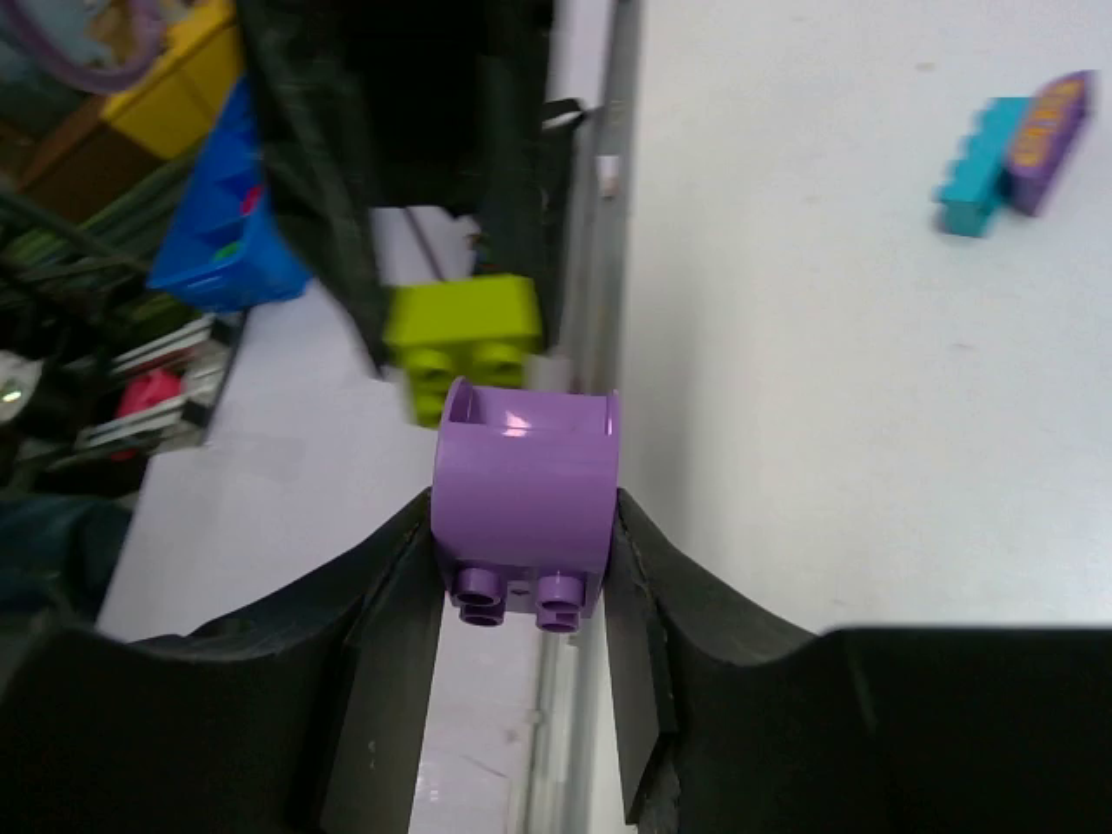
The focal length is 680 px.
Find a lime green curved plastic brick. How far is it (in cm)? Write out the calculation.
Position in the image: (473, 329)
Opposite edges: (395, 359), (538, 341)
Size in the image = sqrt((538 - 395)^2 + (359 - 341)^2) = 144 px
Real size: about 3.3 cm
Distance = focal length * real size / size in the image = 680 * 3.3 / 144 = 15.6 cm
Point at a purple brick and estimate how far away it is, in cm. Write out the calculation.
Position in the image: (1055, 117)
Opposite edges: (1011, 200), (1079, 71)
Size in the image = sqrt((1079 - 1011)^2 + (200 - 71)^2) = 146 px
Real size: about 7.4 cm
Distance = focal length * real size / size in the image = 680 * 7.4 / 146 = 34.5 cm
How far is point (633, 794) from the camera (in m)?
0.09
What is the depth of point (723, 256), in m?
0.47
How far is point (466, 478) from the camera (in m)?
0.12
